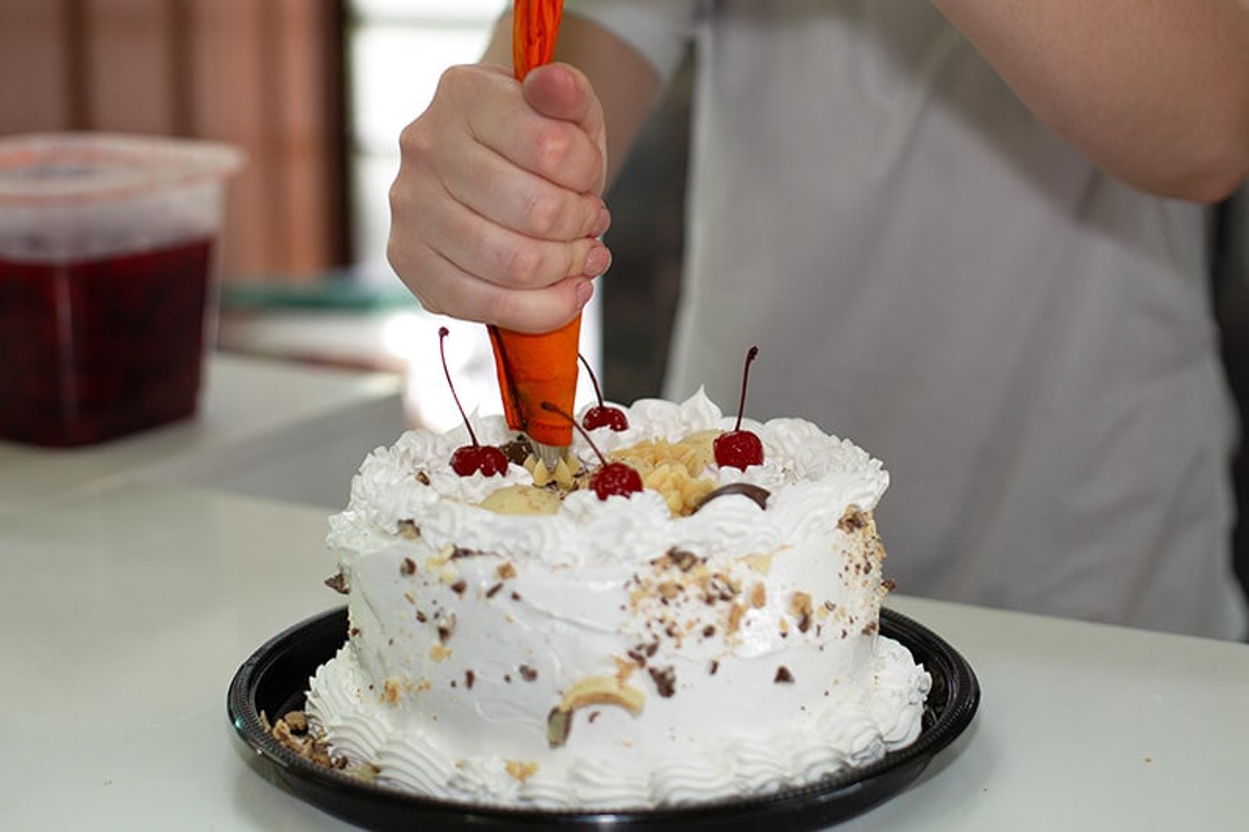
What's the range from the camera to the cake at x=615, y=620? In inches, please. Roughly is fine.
32
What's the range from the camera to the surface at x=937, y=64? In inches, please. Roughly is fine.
50
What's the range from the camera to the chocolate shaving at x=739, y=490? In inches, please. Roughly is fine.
33
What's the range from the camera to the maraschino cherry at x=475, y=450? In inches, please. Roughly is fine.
35
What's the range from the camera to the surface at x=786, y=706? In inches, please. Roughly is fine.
33
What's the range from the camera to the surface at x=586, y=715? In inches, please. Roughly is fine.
32
